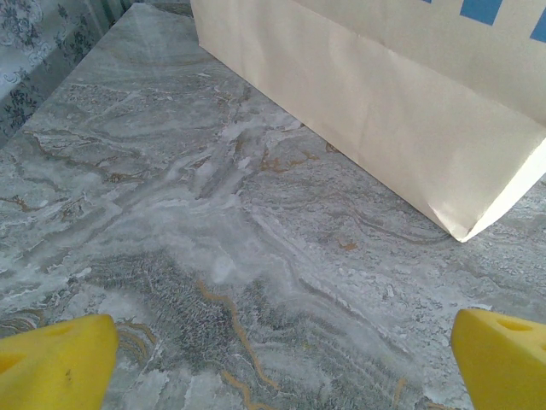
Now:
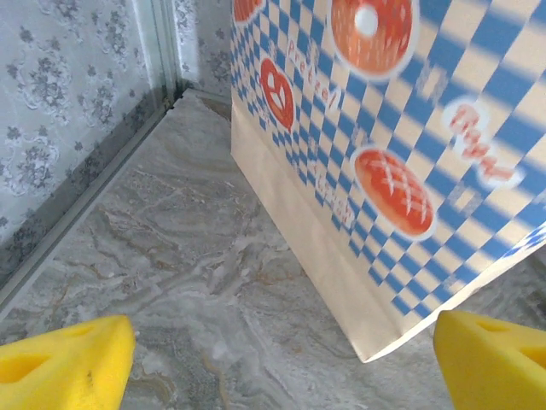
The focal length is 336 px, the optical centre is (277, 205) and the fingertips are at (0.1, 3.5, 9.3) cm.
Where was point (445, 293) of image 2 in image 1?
out of view
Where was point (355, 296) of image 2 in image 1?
[431, 114]
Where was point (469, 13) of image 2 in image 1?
out of view
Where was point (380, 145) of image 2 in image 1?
out of view
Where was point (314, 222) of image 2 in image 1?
[330, 31]
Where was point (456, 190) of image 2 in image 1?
out of view
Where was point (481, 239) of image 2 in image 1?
out of view
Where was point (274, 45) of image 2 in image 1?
out of view
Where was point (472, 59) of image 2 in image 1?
out of view
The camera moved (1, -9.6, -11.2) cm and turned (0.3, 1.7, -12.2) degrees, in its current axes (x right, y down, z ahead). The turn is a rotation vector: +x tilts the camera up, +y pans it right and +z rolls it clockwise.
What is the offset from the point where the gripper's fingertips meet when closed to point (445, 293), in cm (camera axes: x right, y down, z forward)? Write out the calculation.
Match in image 1: out of view, so can't triangulate
Depth ≈ 17.4 cm
Right of the camera = (x - centre x) · depth / focal length = (445 - 277) · 17.4 / 336 = 8.7 cm
Down from the camera = (y - centre y) · depth / focal length = (293 - 205) · 17.4 / 336 = 4.6 cm
Offset = (right, down, depth) - fingertips = (8.7, 4.6, 17.4) - (0.1, 3.5, 9.3) = (8.6, 1.1, 8.1) cm
Between the fingers? no
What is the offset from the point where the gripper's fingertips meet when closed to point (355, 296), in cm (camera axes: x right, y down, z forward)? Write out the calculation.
Match in image 1: (431, 114)
Lens distortion: small
Corrected for the turn = (431, 114) rotated by (-0.3, -1.7, 12.2) degrees = (434, 150)
Disparity in y = 150 - 296 = -146 px
Pixels from centre = 150 - 205 = -55 px
Depth = (focal length · move down - pixels from centre · move ahead) / disparity = (336 · (-9.6) - (-55) · (-11.2)) / (-146) = (-3225.6 - 616) / (-146) = -3841.6 / (-146) = 26.3 cm
Right of the camera = (x - centre x) · depth / focal length = (355 - 277) · 26.3 / 336 = 6.1 cm
Down from the camera = (y - centre y) · depth / focal length = (296 - 205) · 26.3 / 336 = 7.1 cm
Offset = (right, down, depth) - fingertips = (6.1, 7.1, 26.3) - (0.1, 3.5, 9.3) = (6.0, 3.6, 17.0) cm
Between the fingers? no
